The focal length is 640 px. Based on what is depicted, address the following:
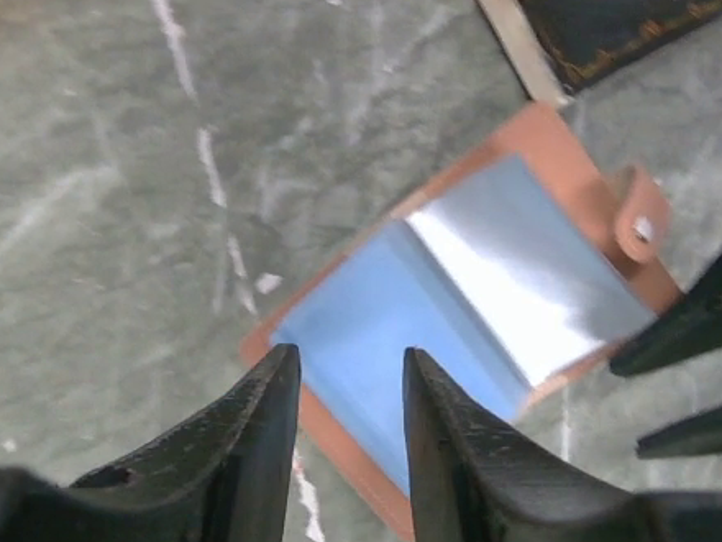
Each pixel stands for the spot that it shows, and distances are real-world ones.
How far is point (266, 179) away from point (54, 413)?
115 mm

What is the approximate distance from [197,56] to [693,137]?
0.811ft

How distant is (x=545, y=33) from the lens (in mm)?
281

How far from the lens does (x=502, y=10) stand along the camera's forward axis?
28.3cm

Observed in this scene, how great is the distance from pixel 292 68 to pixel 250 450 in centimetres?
19.8

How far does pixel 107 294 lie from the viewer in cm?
23.0

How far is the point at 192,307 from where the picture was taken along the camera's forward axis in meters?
0.240

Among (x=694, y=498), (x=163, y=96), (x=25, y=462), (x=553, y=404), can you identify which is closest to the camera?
(x=694, y=498)

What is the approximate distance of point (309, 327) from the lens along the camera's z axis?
243 mm

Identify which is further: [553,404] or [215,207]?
[553,404]

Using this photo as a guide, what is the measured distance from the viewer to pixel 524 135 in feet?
0.801

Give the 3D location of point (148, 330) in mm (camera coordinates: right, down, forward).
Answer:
(-78, 22, 234)

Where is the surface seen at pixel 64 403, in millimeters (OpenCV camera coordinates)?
(-104, 46, 222)

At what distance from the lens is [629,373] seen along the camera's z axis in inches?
8.92

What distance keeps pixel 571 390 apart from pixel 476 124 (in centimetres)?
12.7

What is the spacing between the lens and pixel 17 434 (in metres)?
0.216

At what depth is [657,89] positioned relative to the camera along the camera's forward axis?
0.324 metres

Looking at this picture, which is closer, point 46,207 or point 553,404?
point 46,207

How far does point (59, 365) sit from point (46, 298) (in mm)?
24

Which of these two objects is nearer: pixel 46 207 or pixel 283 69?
pixel 46 207

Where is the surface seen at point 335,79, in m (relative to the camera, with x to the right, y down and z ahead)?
(-0.011, -0.079, 0.267)

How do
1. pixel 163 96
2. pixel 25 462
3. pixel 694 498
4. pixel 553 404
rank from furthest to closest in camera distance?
pixel 553 404 → pixel 163 96 → pixel 25 462 → pixel 694 498

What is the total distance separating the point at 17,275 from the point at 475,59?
208mm
